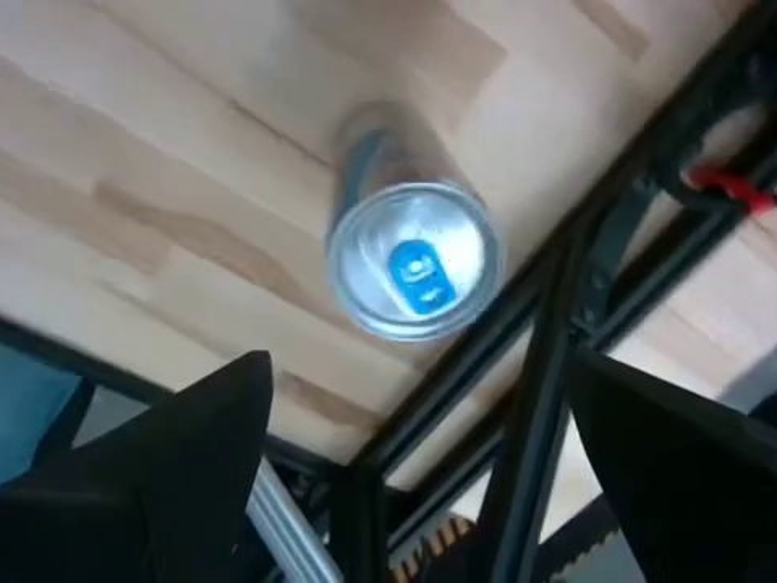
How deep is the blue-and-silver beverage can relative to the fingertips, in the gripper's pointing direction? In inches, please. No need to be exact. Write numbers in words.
two inches
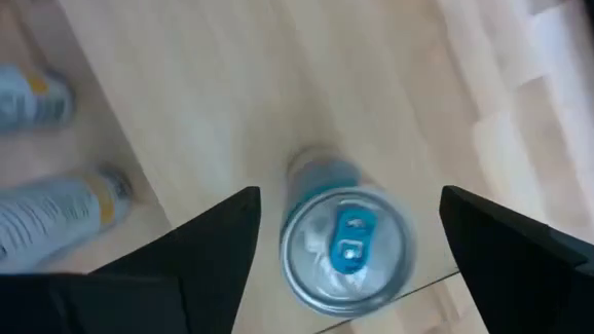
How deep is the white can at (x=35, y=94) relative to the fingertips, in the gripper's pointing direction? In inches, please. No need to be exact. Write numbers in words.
five inches
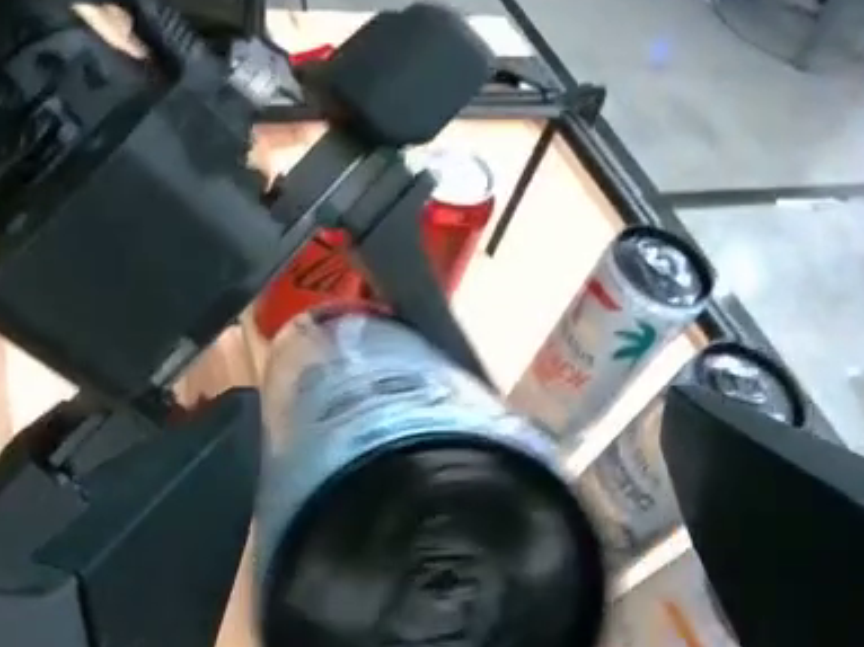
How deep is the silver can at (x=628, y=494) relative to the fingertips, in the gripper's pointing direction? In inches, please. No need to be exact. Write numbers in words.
eight inches
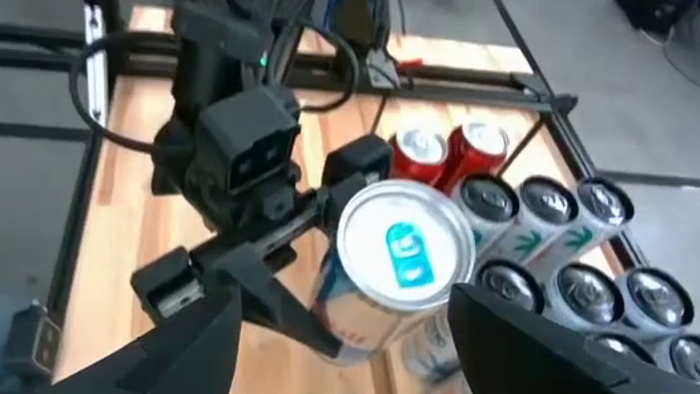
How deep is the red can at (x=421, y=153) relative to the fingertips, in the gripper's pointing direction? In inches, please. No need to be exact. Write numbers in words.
thirteen inches
